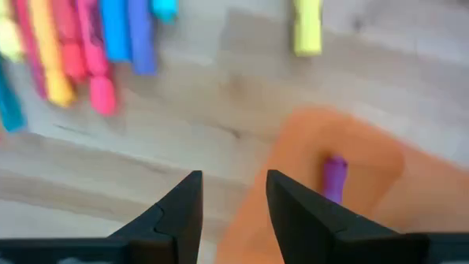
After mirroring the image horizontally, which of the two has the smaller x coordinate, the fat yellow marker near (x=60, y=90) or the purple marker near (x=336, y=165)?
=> the purple marker
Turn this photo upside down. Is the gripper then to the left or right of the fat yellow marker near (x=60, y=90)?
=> left
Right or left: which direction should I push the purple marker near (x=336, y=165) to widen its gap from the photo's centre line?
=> right
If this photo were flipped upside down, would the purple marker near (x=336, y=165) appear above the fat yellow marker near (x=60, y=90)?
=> yes
